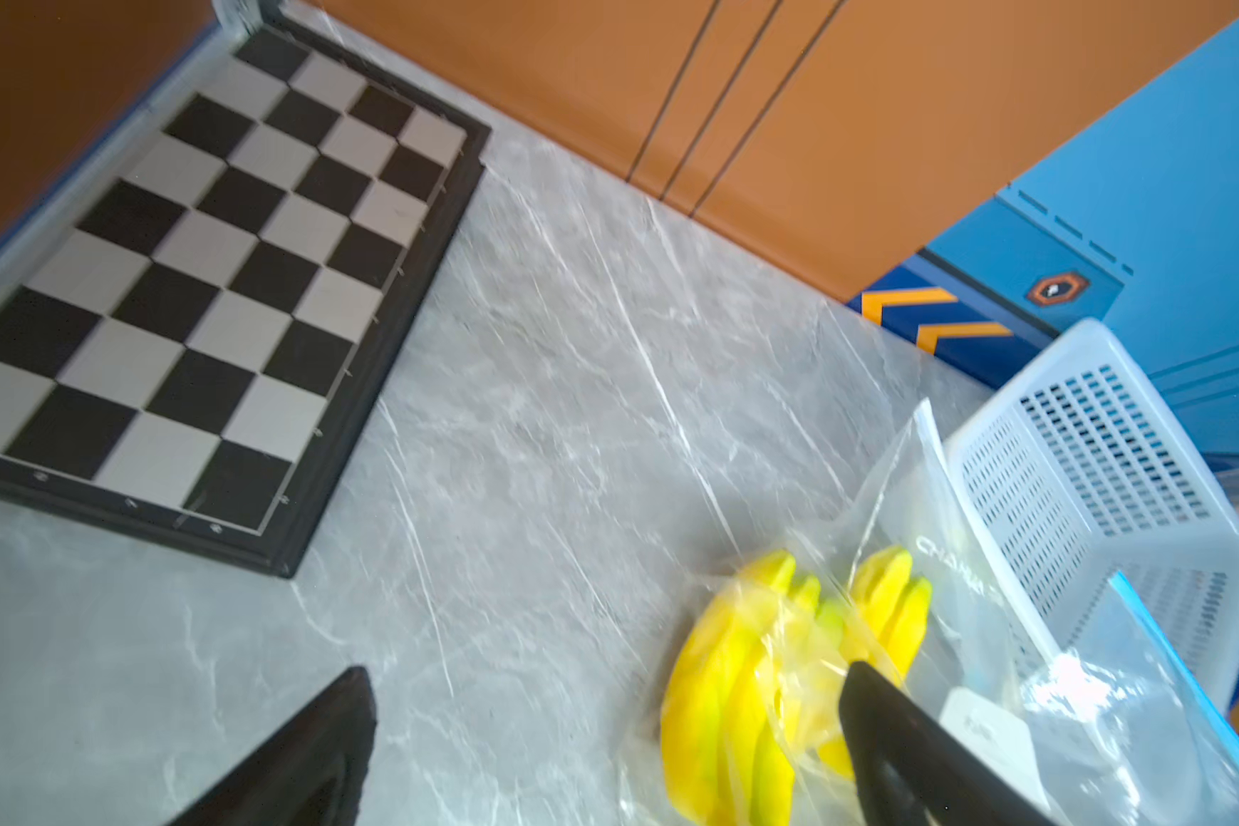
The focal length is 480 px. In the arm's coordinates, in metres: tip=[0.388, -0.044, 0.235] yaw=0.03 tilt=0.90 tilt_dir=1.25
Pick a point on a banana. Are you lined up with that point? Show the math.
Banana: pixel (742, 610)
Going straight down, the gripper lands at: (466, 636)
Gap right in the picture ≈ 0.158 m
Gap up in the picture ≈ 0.013 m
Picture right, in the arm's axes = (cos(yaw), sin(yaw)) = (cos(0.03), sin(0.03)) = (1.000, 0.030)
Picture up, in the arm's axes = (-sin(yaw), cos(yaw)) = (-0.030, 1.000)
Move = gap right · picture right + gap up · picture up = 0.158 · (1.000, 0.030) + 0.013 · (-0.030, 1.000) = (0.158, 0.018) m
Target = tip + move = (0.388, -0.044) + (0.158, 0.018) = (0.546, -0.026) m
Distance to move = √(0.158² + 0.018²) = 0.159 m
Lined up (within 0.02 m)? 0.159 ≥ 0.02, so no
